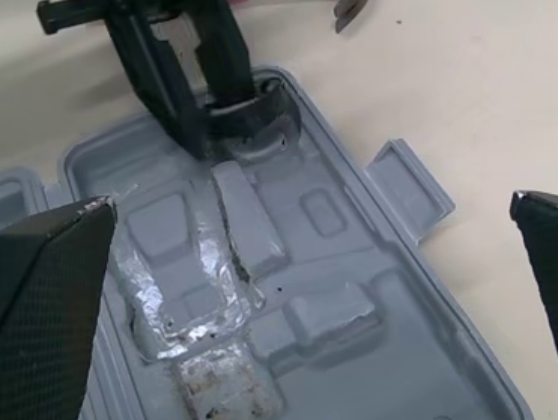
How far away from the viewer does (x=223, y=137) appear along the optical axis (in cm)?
26.4

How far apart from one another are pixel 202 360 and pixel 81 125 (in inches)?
5.81

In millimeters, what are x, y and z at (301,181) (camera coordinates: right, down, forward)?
(10, -13, 264)

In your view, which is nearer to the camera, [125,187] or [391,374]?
[391,374]

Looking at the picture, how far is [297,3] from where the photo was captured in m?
0.342

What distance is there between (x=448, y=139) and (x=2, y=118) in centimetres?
23.5

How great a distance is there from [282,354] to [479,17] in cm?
21.8

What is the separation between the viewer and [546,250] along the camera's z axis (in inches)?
3.72

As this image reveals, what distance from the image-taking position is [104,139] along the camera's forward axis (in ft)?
0.899

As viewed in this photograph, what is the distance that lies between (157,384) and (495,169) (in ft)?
0.566

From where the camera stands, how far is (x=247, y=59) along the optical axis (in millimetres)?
261

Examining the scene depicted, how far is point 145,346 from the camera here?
0.232 meters

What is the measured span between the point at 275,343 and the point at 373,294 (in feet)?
0.139

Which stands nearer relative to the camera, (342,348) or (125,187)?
(342,348)

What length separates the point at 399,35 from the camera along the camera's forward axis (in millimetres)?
323

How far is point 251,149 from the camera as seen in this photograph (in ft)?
0.884

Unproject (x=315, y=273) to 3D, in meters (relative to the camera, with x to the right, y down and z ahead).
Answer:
(0.014, 0.025, 0.242)

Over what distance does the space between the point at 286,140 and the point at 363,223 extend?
0.054m

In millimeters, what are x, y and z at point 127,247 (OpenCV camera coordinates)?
(-65, 16, 256)

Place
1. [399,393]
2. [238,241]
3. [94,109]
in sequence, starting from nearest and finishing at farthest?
[399,393], [238,241], [94,109]

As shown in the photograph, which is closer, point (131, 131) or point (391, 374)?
point (391, 374)

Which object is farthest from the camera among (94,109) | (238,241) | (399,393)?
(94,109)

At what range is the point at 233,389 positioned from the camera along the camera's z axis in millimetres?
223
